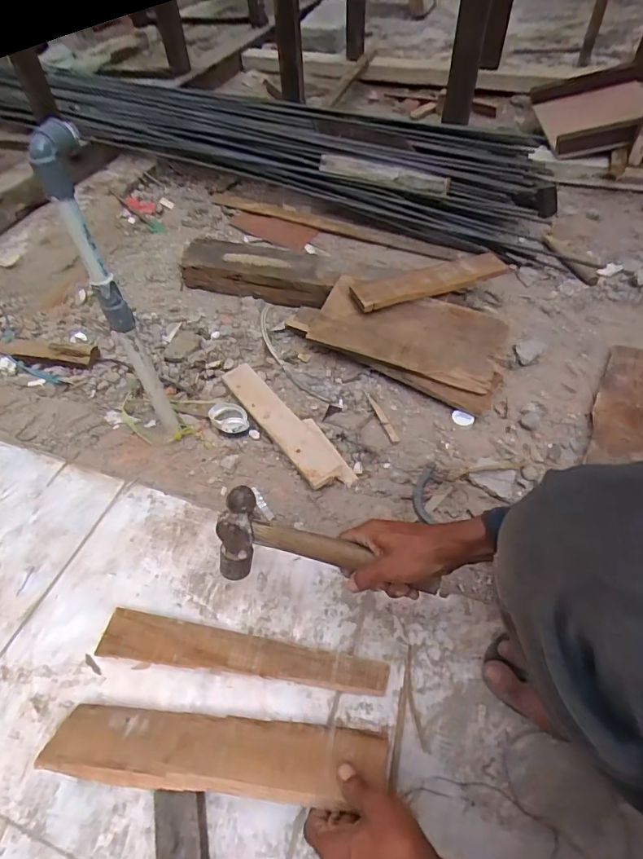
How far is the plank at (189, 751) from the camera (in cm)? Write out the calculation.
Opposite edges: (50, 738), (385, 773)
Real span ≈ 34.2 cm
Span in pixels = √((385 − 50)² + (773 − 738)²) = 337 px
Focal length ≈ 460 px
Distance = focal length × real span ÷ span in pixels = 460 × 34.2 ÷ 337 = 46.7 cm
